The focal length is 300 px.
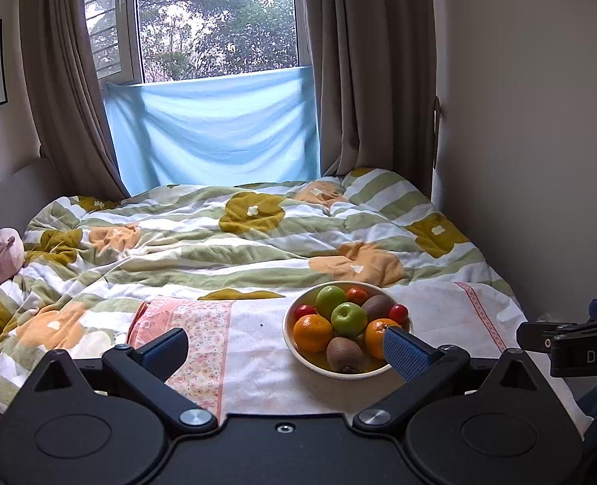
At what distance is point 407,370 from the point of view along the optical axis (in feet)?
0.354

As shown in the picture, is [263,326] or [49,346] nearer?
[263,326]

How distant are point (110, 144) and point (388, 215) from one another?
146.7 cm

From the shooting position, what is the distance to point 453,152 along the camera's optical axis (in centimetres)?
128.7

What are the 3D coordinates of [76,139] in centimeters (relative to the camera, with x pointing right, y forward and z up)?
(-117.2, 123.2, 57.5)

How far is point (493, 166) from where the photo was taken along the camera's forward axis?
3.321ft

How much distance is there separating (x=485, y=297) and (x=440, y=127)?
1.153 metres

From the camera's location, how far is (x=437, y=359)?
0.092m

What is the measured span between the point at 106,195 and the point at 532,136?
78.67 inches

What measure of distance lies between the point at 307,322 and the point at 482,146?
1.113 meters

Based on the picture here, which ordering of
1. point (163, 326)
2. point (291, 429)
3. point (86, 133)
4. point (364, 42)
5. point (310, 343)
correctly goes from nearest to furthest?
1. point (291, 429)
2. point (310, 343)
3. point (163, 326)
4. point (364, 42)
5. point (86, 133)

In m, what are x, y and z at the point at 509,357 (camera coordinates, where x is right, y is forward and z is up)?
(0.072, 0.079, -0.037)

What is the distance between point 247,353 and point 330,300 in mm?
153

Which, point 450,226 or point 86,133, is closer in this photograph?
point 450,226

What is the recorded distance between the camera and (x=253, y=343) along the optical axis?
457 mm

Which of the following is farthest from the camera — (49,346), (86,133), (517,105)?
(86,133)

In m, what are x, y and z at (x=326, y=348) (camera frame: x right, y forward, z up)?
(0.041, 0.416, -0.151)

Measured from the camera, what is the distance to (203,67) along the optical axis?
1.370 meters

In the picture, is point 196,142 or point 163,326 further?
point 196,142

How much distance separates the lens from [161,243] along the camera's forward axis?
1037 mm

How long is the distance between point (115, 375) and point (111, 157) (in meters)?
1.731

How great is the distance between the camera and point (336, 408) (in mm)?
354

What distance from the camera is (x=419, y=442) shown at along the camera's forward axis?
49 millimetres
